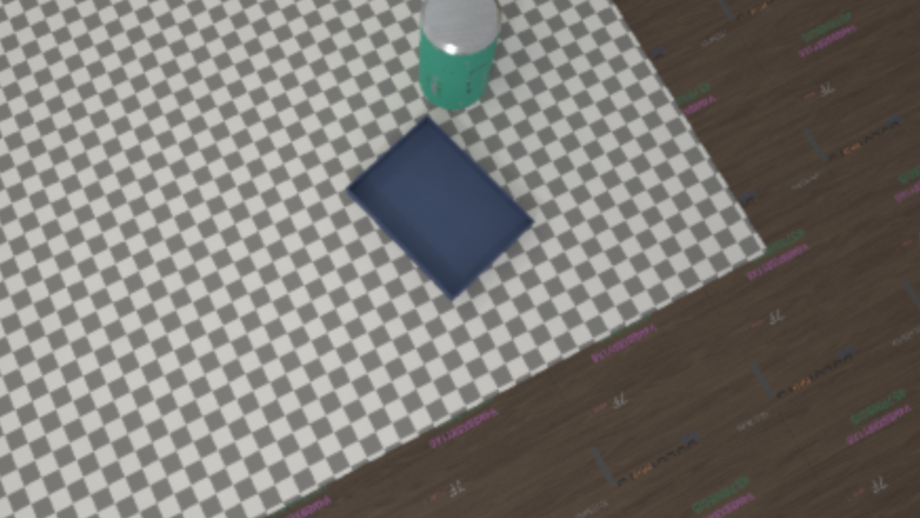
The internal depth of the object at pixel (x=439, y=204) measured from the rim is 1.7 centimetres.
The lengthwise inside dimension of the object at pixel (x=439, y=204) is 13.8 centimetres.
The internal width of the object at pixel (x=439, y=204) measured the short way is 10.0 centimetres.
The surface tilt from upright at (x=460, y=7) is 90°.
